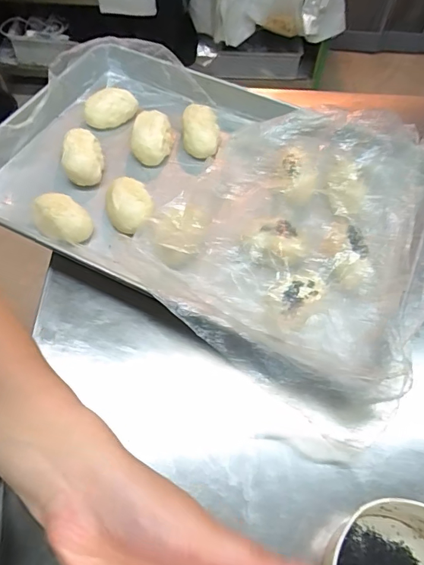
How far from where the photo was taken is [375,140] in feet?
2.012

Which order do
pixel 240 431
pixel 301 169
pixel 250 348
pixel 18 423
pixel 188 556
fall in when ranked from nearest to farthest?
pixel 188 556 < pixel 18 423 < pixel 250 348 < pixel 240 431 < pixel 301 169

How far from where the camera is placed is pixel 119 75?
770mm

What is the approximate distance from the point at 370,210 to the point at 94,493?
47.3 centimetres

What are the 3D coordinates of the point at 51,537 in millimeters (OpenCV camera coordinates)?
(-79, 126, 218)

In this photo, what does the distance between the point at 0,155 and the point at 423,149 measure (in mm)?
602

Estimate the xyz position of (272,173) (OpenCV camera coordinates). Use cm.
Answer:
(8.4, -15.2, 61.2)

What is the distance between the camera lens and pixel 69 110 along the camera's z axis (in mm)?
708

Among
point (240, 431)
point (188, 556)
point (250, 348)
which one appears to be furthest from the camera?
point (240, 431)

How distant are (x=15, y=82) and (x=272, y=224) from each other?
6.578ft

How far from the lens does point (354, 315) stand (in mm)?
497

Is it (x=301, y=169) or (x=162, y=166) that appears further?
(x=162, y=166)

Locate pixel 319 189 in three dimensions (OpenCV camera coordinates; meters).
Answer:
(0.143, -0.123, 0.586)

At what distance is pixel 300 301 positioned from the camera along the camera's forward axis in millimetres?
503

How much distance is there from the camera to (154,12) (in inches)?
67.17

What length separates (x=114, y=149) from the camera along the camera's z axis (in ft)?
2.303

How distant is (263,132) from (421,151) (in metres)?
0.224

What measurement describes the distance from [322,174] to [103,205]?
0.304 meters

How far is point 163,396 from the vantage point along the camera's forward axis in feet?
1.688

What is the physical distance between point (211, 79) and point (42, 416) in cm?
64.0

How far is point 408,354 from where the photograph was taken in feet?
1.518

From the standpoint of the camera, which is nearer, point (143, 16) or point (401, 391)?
point (401, 391)
